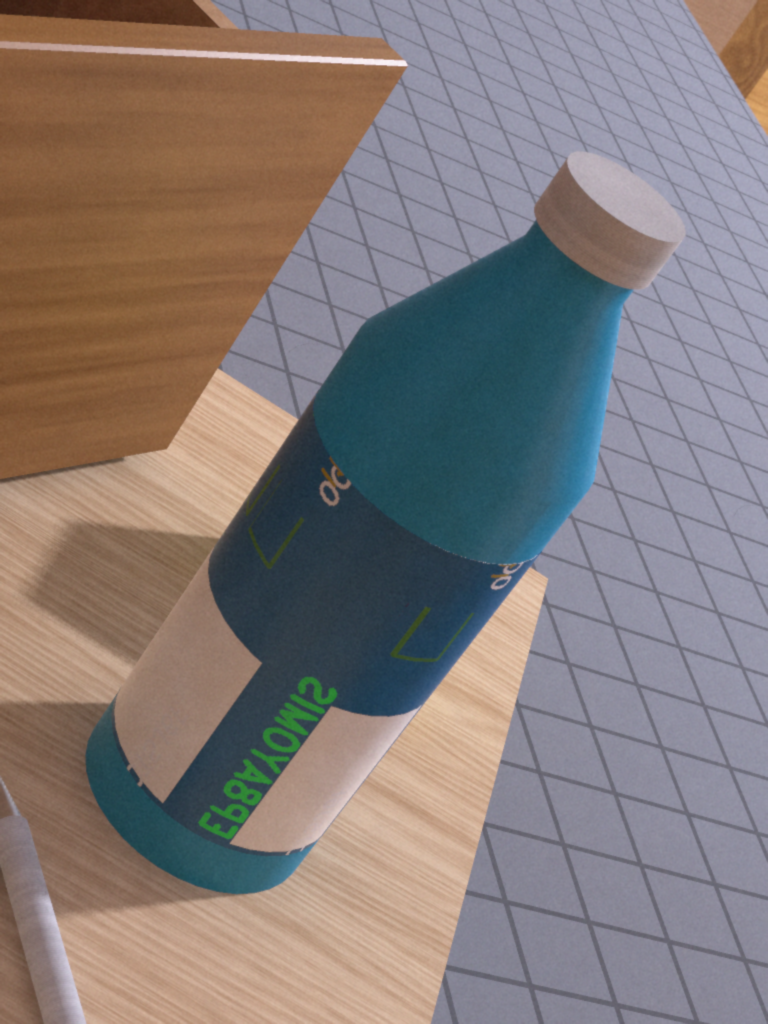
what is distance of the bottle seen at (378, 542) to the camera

Estimated at 0.468 m.

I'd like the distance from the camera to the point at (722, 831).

It's about 0.669 m away.

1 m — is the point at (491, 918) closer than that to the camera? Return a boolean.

true

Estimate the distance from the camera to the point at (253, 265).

Close to 0.602 m.

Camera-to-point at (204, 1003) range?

The depth is 0.497 m.

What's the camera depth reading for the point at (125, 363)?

0.594 m, roughly.

